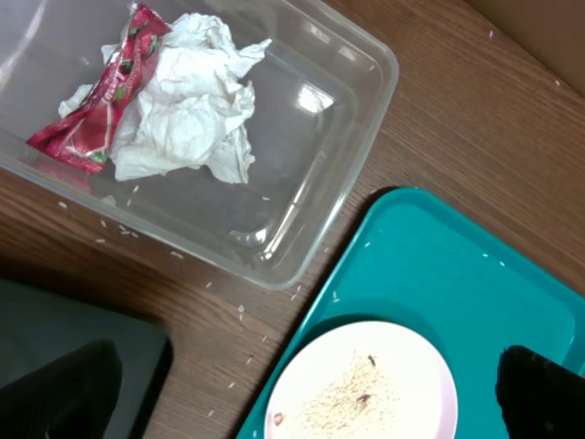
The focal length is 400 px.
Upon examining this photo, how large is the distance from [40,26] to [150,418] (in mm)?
337

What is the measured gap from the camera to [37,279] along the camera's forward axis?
13.00 inches

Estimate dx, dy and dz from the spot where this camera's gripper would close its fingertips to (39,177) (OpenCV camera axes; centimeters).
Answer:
(-15.2, -5.9, 14.3)

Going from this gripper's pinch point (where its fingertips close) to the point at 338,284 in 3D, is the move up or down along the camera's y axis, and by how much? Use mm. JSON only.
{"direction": "down", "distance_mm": 28}

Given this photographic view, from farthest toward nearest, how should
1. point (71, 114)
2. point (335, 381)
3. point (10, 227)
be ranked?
1. point (335, 381)
2. point (10, 227)
3. point (71, 114)

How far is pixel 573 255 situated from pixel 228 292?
0.378 meters

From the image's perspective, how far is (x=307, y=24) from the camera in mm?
292

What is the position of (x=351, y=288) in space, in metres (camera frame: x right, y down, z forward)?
(0.057, 0.066, 0.376)

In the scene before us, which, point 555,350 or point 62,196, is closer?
point 62,196

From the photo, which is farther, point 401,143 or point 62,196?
point 401,143

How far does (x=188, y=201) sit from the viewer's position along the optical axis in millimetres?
346

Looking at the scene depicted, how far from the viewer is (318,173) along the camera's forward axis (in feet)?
1.201

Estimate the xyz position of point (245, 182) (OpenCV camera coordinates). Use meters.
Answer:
(-0.041, -0.033, 0.352)

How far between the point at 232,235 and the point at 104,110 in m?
0.140

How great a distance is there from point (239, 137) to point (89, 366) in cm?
27.1

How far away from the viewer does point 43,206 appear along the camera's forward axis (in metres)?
0.329

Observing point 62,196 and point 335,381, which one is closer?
point 62,196

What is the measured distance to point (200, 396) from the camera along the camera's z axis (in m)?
0.355

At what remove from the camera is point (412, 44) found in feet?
1.264

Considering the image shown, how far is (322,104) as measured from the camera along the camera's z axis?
365 mm

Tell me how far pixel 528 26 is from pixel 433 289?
0.279 m

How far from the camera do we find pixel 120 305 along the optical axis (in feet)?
1.121

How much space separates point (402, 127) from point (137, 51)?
0.243m

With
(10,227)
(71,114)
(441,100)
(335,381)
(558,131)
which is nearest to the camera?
(71,114)

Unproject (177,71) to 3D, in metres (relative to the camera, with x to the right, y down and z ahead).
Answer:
(-0.090, -0.116, 0.314)

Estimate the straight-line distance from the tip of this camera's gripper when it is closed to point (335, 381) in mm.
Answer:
300

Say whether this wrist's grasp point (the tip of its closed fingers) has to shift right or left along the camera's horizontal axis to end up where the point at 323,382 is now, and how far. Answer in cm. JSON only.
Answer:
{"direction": "right", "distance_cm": 2.6}
